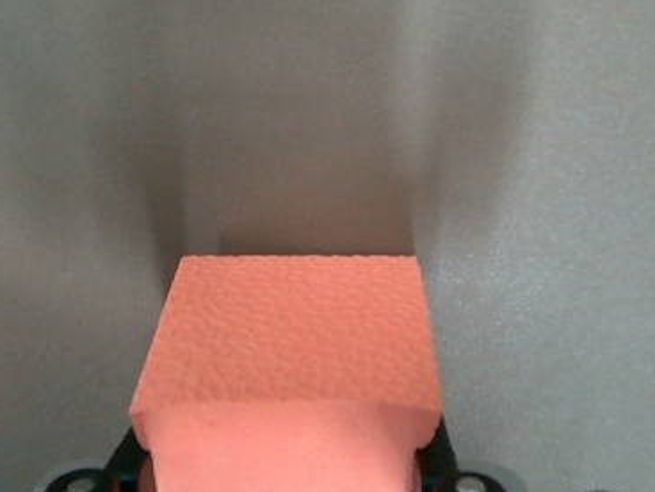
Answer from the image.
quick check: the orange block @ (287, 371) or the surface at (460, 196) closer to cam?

orange block @ (287, 371)

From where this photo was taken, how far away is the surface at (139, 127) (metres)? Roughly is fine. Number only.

0.17

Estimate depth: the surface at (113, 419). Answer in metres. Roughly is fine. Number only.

0.21

